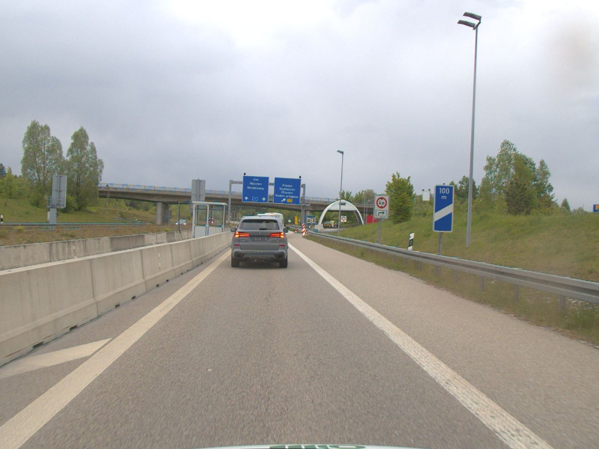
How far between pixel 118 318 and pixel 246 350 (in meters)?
3.04

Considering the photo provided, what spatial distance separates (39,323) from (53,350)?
0.43 m

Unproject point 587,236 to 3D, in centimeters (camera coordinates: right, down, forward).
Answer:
(1048, 40, 2226)

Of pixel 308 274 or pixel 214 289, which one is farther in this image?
pixel 308 274

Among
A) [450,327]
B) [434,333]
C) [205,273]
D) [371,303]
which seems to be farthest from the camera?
[205,273]

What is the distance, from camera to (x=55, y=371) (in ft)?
20.1

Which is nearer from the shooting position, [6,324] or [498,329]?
[6,324]

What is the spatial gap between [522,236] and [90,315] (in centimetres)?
2243

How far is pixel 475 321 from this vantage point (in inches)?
390

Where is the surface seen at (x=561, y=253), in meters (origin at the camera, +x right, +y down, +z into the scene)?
(9.03, 0.94, 21.07)

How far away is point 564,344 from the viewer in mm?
8135

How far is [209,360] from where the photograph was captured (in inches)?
268

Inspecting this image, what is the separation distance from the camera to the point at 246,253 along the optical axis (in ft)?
65.2

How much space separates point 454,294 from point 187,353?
26.8ft

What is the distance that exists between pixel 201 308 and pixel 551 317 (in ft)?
19.7

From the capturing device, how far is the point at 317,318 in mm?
10000

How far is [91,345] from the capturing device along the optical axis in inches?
292

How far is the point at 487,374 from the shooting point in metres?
6.36

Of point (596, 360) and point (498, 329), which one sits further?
point (498, 329)

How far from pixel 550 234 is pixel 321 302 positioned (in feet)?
55.3

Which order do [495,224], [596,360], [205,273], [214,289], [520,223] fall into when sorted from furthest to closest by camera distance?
[495,224]
[520,223]
[205,273]
[214,289]
[596,360]

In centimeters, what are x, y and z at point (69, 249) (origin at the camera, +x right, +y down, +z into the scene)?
(-727, 74, 1890)

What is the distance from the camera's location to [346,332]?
854 centimetres
